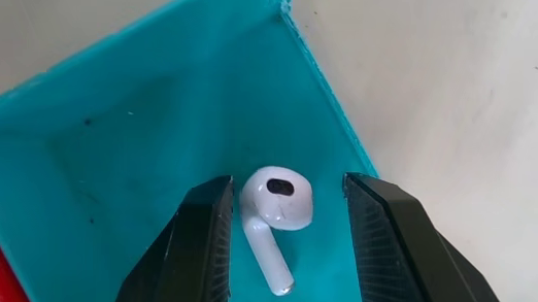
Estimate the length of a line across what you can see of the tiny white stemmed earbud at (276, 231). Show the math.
Physical size ≈ 3.2 cm
Endpoints: (276, 166), (276, 295)
Size in the image = 295 - 166 = 129 px
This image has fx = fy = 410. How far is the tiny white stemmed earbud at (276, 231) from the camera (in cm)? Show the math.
Distance from the camera = focal length * physical size / size in the image = 410 * 3.2 / 129 = 10.2 cm
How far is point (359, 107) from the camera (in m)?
0.113
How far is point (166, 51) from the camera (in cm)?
9.1
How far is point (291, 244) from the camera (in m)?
0.106
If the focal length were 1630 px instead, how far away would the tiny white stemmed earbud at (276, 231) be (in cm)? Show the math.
Distance from the camera = focal length * physical size / size in the image = 1630 * 3.2 / 129 = 40.4 cm
